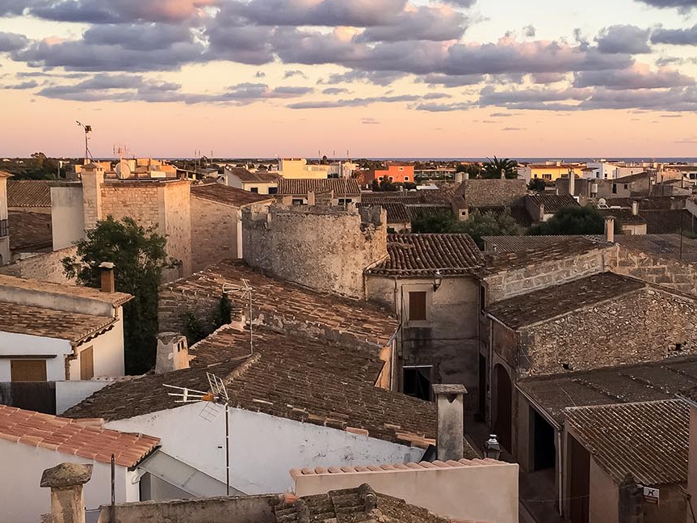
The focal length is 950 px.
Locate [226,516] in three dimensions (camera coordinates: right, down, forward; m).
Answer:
(-1.20, 2.53, 9.41)

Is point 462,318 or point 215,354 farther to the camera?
point 462,318

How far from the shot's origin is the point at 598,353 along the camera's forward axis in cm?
2208

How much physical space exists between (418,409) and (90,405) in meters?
5.38

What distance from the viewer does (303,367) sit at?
681 inches

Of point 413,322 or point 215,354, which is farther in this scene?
point 413,322

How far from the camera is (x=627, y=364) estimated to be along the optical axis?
22.3 meters

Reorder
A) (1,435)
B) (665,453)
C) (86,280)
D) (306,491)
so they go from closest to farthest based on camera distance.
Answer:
(306,491), (1,435), (665,453), (86,280)

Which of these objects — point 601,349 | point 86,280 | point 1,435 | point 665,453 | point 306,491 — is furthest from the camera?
point 86,280

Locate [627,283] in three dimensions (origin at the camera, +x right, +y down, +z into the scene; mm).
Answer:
(6924, 539, 23052)

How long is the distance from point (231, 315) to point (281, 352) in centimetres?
415

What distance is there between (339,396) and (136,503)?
6408 millimetres

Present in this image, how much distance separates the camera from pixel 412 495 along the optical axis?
10.2m

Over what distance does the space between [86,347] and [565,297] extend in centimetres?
1182

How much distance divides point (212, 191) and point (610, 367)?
68.2 feet

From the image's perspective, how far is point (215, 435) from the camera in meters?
12.6

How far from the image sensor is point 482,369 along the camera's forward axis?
2648cm

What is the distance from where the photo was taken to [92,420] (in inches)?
512

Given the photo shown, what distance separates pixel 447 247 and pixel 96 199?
38.1 feet

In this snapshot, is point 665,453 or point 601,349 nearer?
point 665,453

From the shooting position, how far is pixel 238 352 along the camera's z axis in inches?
729

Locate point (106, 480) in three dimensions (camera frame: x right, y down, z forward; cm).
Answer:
(-281, 256, 1122)

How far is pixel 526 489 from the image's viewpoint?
66.8ft
